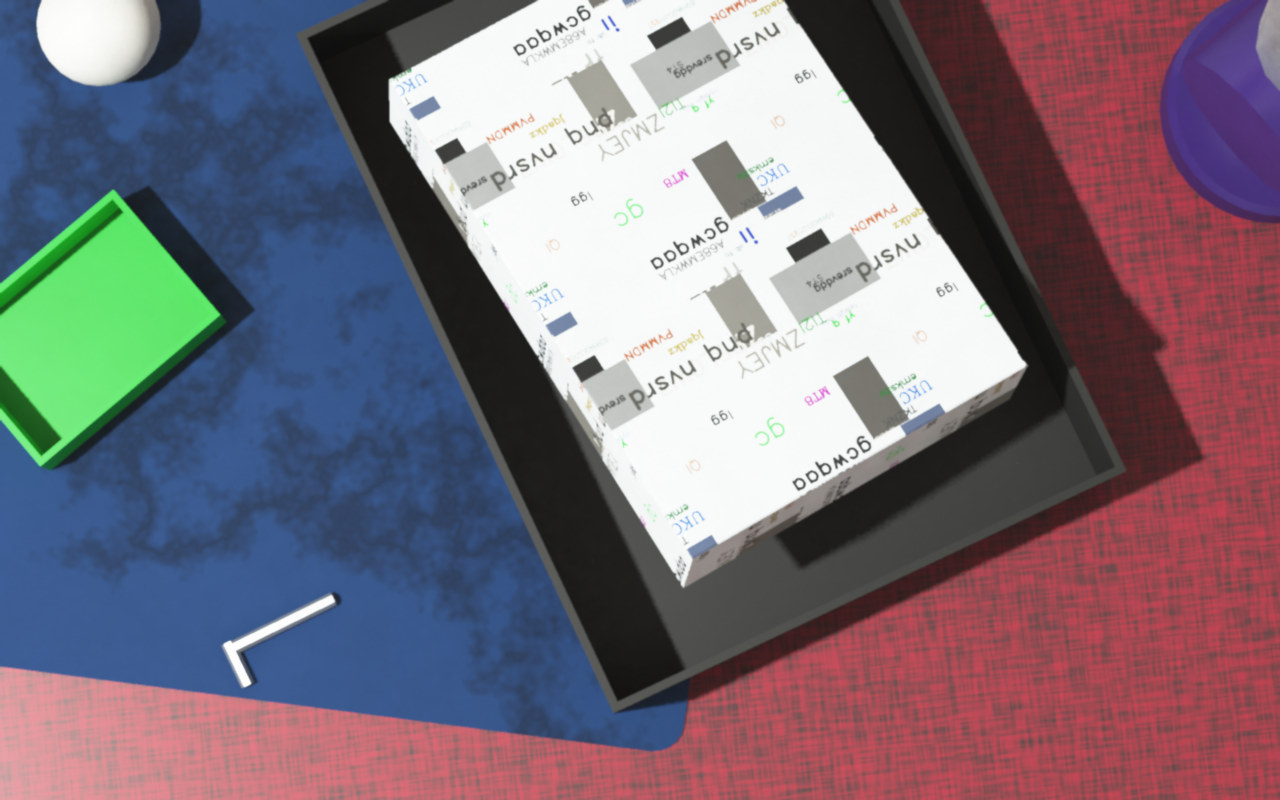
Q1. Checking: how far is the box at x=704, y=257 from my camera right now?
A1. 181 cm

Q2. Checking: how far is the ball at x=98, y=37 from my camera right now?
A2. 189 cm

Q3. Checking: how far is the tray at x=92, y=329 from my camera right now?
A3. 193 cm

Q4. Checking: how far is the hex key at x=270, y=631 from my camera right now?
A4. 192 cm

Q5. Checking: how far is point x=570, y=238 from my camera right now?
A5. 181 cm

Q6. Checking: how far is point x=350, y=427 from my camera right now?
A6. 193 cm

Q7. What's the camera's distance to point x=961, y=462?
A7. 193 cm

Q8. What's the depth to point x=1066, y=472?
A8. 193 cm

